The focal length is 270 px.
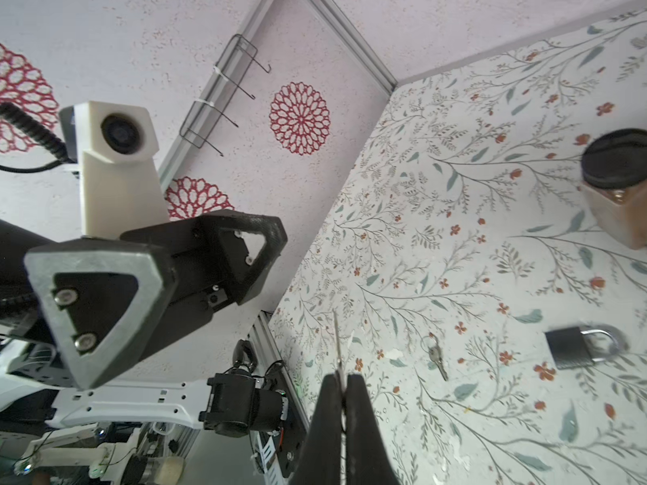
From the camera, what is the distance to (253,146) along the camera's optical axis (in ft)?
2.297

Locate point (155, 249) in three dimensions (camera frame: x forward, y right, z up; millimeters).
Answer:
(112, -65, -3)

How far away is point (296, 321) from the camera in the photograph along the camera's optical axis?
0.643 m

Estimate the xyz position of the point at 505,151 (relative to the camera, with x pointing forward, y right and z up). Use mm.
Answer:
(377, 269, 126)

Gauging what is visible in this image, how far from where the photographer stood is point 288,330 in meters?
0.654

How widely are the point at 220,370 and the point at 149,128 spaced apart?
77.2 centimetres

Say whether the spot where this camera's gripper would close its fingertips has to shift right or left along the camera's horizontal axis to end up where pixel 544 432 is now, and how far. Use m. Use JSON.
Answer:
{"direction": "right", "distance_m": 0.193}

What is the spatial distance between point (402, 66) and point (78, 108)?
74.8cm

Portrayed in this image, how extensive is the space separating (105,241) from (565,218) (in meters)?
0.399

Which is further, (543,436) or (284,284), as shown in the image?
(284,284)

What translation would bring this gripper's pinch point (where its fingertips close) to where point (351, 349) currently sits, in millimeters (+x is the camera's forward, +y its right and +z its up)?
(370, 43, -123)

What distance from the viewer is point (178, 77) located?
0.603m

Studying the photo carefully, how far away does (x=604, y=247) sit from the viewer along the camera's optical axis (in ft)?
0.807

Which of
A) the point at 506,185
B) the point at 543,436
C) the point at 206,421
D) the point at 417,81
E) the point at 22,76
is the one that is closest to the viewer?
the point at 543,436

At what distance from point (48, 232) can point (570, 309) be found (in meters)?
0.858

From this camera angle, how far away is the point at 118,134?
174 mm

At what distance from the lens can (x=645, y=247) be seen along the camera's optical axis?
22.2 cm

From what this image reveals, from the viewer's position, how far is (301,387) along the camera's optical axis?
530 mm

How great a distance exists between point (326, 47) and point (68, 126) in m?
0.708

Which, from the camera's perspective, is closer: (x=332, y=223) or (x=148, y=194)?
(x=148, y=194)

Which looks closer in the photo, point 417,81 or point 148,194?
point 148,194

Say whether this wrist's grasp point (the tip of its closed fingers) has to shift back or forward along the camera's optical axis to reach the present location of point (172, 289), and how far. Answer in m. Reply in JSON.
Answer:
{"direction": "forward", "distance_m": 0.022}

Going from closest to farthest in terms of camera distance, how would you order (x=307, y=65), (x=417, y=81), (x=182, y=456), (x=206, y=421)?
(x=206, y=421), (x=417, y=81), (x=307, y=65), (x=182, y=456)

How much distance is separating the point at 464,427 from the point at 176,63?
2.550ft

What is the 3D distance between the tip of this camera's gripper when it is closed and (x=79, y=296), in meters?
0.133

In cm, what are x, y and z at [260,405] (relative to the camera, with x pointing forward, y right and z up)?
(49.3, -10.8, -26.7)

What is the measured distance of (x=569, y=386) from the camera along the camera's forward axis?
0.230 meters
